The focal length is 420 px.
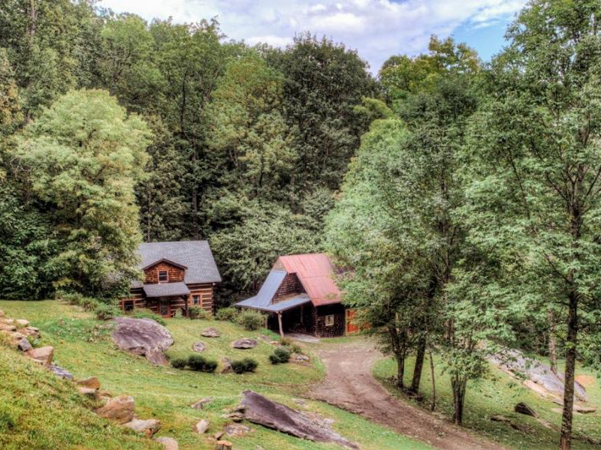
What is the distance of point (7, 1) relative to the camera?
98.5ft

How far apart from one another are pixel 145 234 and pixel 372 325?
1209 inches

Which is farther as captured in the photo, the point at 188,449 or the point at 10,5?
the point at 10,5

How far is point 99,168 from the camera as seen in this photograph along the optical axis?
88.6 ft

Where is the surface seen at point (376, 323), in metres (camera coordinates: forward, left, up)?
(22.39, -4.03, -5.22)

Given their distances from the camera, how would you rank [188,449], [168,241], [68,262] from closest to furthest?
[188,449]
[68,262]
[168,241]

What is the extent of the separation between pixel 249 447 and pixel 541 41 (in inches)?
688

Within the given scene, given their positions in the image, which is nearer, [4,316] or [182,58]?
[4,316]

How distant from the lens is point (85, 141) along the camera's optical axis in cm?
2782

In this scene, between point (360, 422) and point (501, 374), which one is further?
point (501, 374)

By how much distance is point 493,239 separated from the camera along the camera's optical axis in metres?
14.8

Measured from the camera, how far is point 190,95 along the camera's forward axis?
5079cm

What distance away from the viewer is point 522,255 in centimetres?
1587

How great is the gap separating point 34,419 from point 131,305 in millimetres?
31630

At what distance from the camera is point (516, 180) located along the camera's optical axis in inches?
627

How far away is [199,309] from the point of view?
116ft

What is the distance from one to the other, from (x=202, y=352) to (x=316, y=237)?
21060 mm

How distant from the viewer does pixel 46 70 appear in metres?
33.1

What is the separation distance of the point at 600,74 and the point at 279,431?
15.8 meters

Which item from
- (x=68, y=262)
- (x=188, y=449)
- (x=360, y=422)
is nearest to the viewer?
(x=188, y=449)

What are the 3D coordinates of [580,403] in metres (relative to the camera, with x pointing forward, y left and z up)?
(25.34, -16.83, -10.73)

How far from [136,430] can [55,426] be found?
6.07ft

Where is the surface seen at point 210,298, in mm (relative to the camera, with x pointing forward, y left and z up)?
(39952, 8412, -6868)
